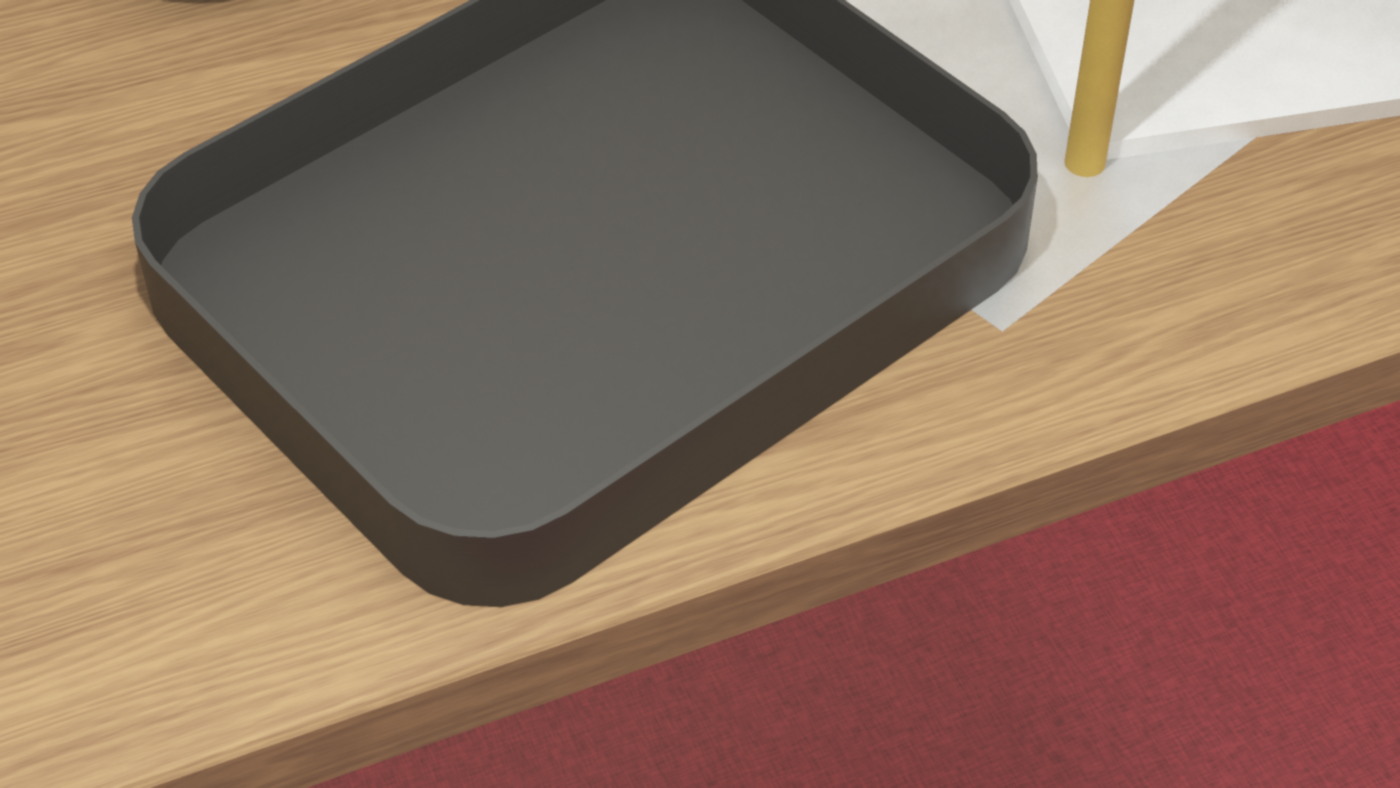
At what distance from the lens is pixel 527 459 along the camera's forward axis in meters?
0.69

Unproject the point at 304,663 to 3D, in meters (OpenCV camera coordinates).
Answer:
(-0.110, 0.075, 0.648)

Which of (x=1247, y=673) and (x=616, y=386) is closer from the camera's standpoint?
(x=616, y=386)

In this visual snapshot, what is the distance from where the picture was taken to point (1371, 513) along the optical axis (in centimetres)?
185.6

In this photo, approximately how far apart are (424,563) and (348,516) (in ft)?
0.13

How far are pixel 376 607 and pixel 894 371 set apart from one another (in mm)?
176

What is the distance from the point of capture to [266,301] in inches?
28.90

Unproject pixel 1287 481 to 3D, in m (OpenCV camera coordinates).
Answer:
(0.473, 0.070, 1.878)

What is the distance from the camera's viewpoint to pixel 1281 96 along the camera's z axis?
31.07 inches

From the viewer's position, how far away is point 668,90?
31.46 inches

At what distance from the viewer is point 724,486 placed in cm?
68.9

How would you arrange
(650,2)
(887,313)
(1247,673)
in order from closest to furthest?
(887,313) → (650,2) → (1247,673)

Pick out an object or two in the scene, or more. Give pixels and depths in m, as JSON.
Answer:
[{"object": "tray", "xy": [577, 263], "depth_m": 0.745}]

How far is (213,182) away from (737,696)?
105.2 centimetres

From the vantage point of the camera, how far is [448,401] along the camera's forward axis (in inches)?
27.82

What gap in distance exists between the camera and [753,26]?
0.82m

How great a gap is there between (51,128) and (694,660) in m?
1.04

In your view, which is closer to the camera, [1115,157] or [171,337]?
[171,337]
